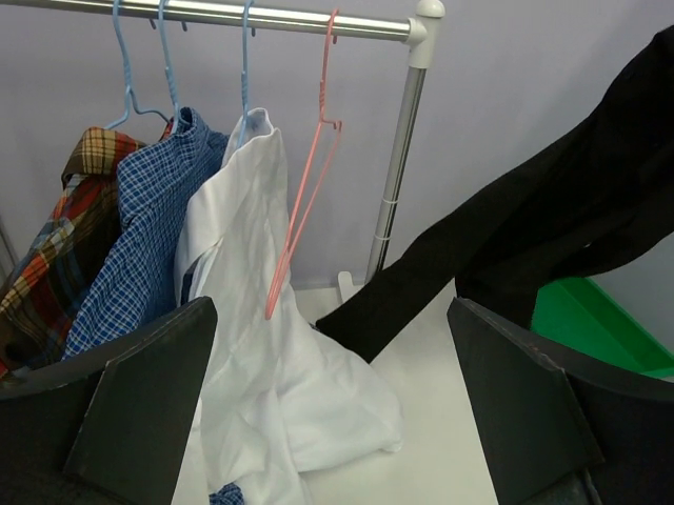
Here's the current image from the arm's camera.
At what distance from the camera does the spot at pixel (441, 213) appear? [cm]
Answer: Approximately 86.2cm.
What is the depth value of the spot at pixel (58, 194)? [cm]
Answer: Approximately 62.5cm.
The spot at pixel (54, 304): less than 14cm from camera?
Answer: No.
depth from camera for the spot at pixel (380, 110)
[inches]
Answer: Approximately 26.9in.
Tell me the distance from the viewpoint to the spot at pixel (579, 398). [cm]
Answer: Approximately 7.3cm.
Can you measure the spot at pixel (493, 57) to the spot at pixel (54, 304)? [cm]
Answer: Approximately 70.9cm.
